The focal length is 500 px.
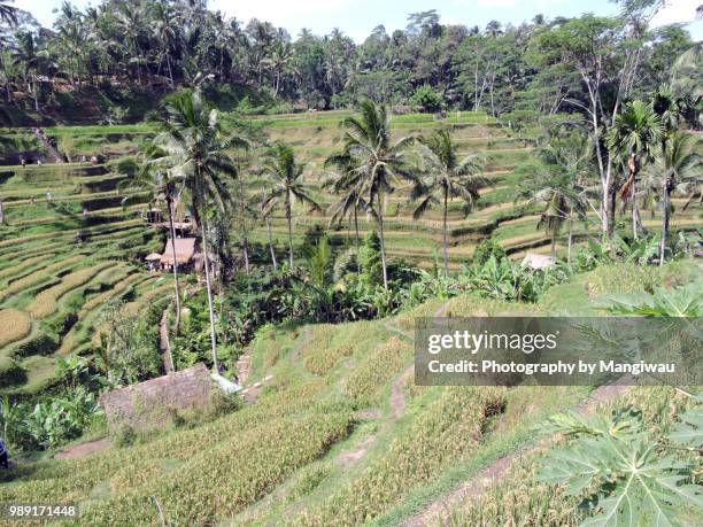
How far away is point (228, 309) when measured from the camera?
25641mm

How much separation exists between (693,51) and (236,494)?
20203 millimetres

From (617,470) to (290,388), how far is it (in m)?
14.1

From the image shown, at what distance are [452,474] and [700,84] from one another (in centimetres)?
2229

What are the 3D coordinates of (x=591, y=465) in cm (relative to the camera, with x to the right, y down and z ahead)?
(134, 113, 280)

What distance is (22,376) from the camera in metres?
20.9

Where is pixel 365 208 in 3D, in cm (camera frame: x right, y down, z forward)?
(78, -301, 2736)

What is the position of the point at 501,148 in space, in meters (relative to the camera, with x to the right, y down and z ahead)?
(13.49, -10.34, 45.09)

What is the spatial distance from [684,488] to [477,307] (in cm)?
1290

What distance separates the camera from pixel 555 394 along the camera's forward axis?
9.88 metres

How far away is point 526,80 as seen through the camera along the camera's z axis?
2552 inches

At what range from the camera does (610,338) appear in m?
3.36

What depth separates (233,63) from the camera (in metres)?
74.2

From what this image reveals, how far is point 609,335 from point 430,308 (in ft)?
46.1

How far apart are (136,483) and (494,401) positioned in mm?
7461

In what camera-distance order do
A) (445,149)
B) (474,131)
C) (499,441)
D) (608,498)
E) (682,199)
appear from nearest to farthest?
(608,498)
(499,441)
(445,149)
(682,199)
(474,131)

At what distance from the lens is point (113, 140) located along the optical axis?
50.6m

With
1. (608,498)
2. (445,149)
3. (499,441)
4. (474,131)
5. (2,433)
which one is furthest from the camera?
(474,131)

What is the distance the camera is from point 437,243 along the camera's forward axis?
3559 centimetres

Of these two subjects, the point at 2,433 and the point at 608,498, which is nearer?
the point at 608,498

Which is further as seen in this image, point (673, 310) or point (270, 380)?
point (270, 380)

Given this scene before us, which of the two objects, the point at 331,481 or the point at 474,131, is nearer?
the point at 331,481

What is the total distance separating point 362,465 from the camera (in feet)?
30.3
